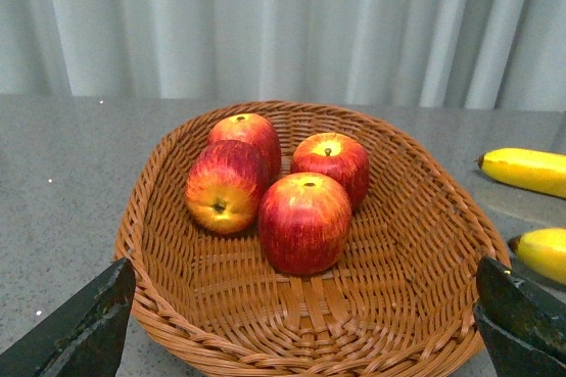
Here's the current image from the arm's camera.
the apple at pixel column 303, row 221 to the basket at pixel column 314, row 347 straight line (centimeters): 7.8
the apple measured width (centimeters): 6.3
